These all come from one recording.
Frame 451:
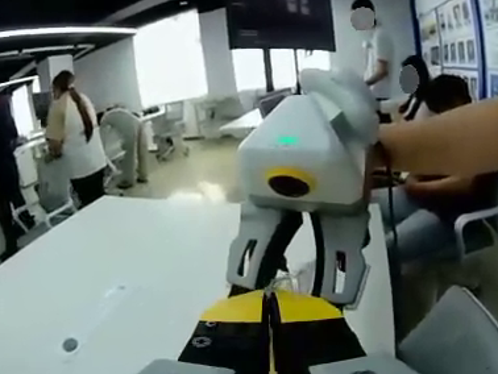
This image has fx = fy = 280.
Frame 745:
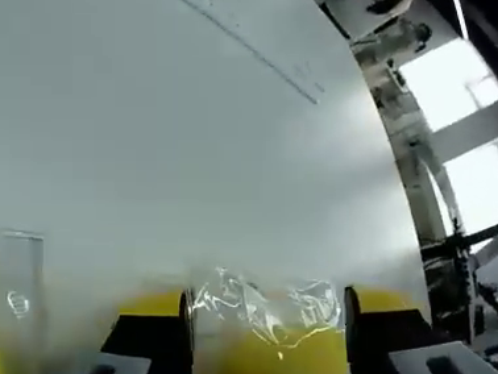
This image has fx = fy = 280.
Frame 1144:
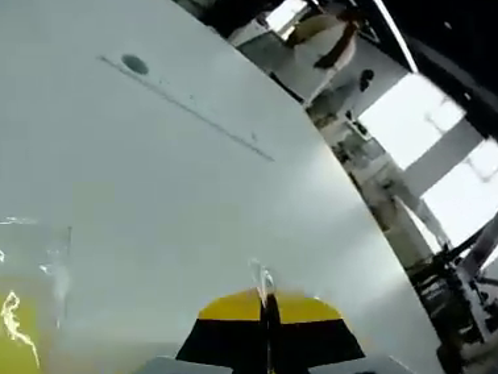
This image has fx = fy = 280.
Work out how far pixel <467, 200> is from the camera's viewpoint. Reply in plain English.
The depth is 3.473 m.
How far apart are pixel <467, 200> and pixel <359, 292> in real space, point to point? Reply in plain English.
Somewhere around 4.568 m.
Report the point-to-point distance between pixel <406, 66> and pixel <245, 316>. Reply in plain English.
approx 6.376 m
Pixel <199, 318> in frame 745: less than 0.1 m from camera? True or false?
False
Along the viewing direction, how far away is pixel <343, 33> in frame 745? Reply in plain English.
Roughly 1.581 m.
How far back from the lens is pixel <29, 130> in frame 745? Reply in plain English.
It's roughly 0.094 m from the lens.
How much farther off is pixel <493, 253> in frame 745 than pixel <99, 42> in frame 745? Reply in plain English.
by 0.493 m
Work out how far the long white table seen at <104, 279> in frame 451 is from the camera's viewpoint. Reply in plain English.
The depth is 0.647 m.
